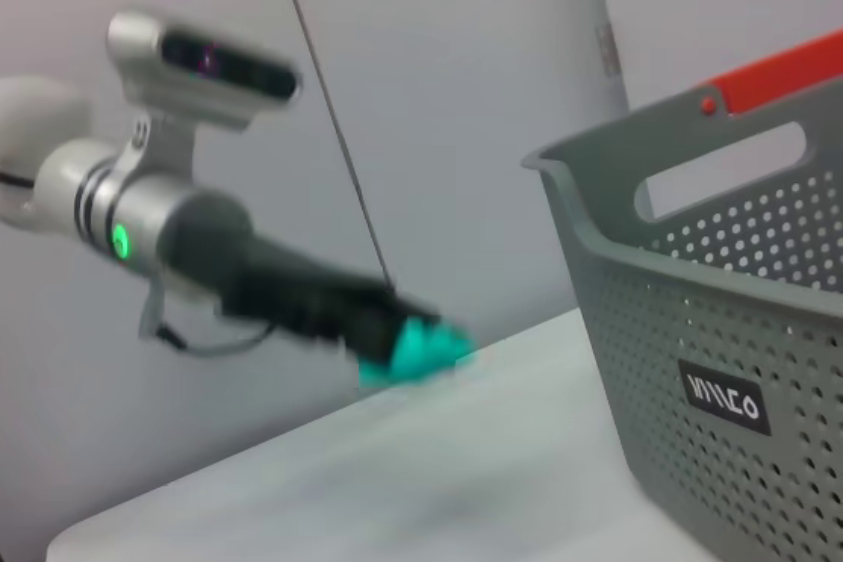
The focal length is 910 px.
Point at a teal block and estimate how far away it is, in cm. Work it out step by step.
Location: (412, 349)
Endpoints: (401, 327), (422, 379)
Size in the image = √((422 - 401)² + (379 - 327)²) = 56 px
Physical size ≈ 2.9 cm
Distance = focal length × physical size / size in the image = 910 × 2.9 / 56 = 47.1 cm
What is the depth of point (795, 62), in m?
0.534
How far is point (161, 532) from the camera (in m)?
0.712
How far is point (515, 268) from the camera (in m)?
0.877
